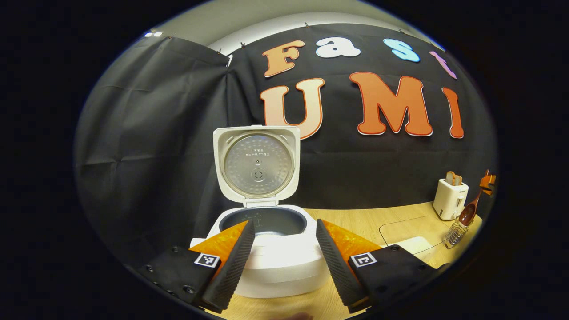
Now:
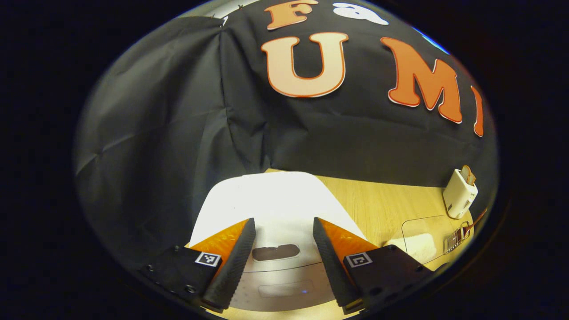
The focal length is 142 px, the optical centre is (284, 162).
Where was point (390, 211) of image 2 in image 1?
[375, 228]
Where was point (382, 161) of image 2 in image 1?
[363, 187]
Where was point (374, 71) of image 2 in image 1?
[345, 111]
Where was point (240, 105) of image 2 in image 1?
hidden
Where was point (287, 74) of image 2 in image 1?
[280, 122]
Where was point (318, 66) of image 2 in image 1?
[302, 113]
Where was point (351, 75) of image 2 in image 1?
[327, 117]
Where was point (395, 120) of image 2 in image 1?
[368, 149]
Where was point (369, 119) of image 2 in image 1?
[345, 152]
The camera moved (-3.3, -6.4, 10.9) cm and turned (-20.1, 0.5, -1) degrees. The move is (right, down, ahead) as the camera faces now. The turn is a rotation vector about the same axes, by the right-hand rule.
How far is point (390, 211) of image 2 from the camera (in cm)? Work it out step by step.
Match in image 1: (375, 228)
Lens distortion: too large to triangulate
Depth by eye ≈ 37.3 cm
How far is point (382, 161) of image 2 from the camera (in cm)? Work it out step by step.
Match in image 1: (363, 187)
Lens distortion: too large to triangulate
Depth by eye ≈ 46.3 cm
